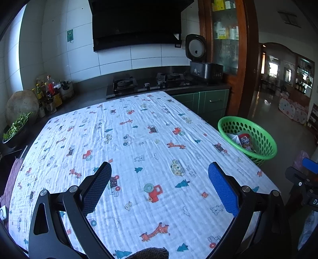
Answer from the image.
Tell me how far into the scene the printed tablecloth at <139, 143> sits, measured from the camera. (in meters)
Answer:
0.352 meters.
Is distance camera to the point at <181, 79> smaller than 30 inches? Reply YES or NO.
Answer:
NO
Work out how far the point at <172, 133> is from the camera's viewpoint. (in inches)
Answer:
The point at <172, 133> sits about 15.2 inches away.
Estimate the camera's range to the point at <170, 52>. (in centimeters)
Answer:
The depth is 118.4 centimeters.
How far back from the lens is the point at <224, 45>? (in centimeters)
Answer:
Around 96.2 centimeters.
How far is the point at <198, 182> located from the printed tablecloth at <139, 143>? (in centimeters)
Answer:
It's about 19.5 centimeters.
